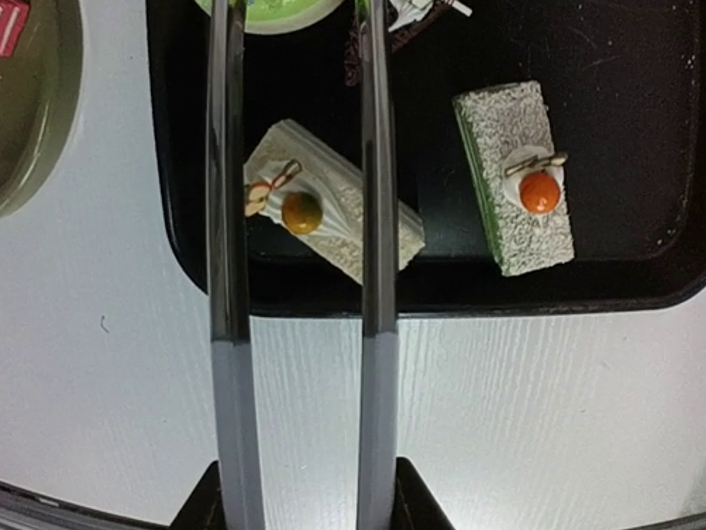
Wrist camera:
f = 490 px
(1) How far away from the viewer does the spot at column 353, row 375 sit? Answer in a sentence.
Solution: The depth of the spot at column 353, row 375 is 22.6 centimeters.
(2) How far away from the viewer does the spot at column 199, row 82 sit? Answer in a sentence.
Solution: The depth of the spot at column 199, row 82 is 17.4 centimeters.
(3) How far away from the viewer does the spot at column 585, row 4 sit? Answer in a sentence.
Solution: The depth of the spot at column 585, row 4 is 16.0 centimeters.
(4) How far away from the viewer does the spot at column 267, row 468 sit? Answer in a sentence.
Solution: The depth of the spot at column 267, row 468 is 25.3 centimeters.
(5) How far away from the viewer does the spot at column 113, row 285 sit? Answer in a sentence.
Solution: The depth of the spot at column 113, row 285 is 21.6 centimeters.
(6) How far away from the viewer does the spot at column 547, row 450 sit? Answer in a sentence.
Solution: The depth of the spot at column 547, row 450 is 24.0 centimeters.
